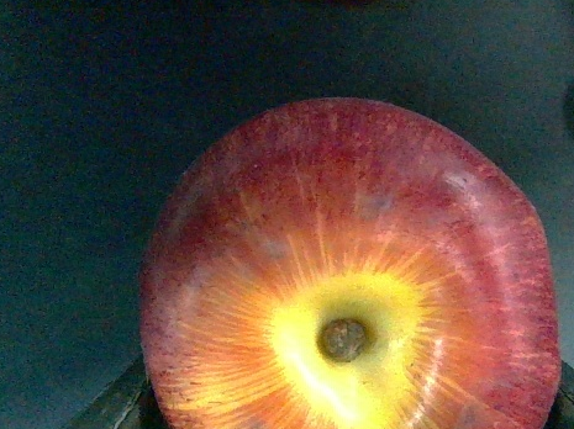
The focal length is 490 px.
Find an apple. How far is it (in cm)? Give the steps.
Pixel: (351, 337)
Opposite edges: (141, 316), (556, 316)
Span in the image = 556 - 141 = 415 px
Actual span ≈ 6.2 cm
Distance from the camera = focal length × actual span / span in the image = 490 × 6.2 / 415 = 7.3 cm
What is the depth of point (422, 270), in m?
0.069
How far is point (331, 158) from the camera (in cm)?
6.9
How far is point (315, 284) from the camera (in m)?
0.069
